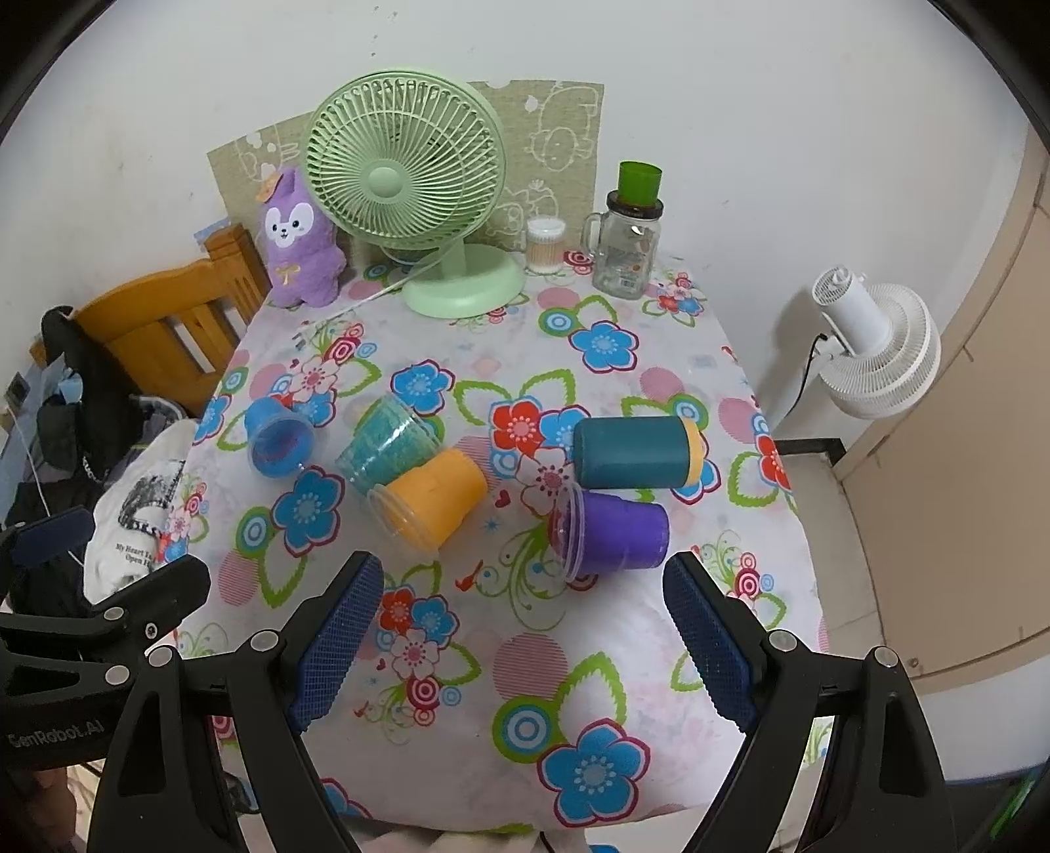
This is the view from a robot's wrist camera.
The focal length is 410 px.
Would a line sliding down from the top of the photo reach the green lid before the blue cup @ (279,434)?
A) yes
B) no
A) yes
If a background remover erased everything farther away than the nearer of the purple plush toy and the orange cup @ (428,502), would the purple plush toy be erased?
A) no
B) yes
B) yes
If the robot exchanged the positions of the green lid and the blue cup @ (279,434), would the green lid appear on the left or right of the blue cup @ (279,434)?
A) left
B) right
A) left
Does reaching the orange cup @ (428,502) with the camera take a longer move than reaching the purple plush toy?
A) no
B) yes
A) no
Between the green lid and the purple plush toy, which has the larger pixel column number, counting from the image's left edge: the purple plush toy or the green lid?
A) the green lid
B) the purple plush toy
A) the green lid
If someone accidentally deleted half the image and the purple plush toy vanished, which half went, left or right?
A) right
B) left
B) left
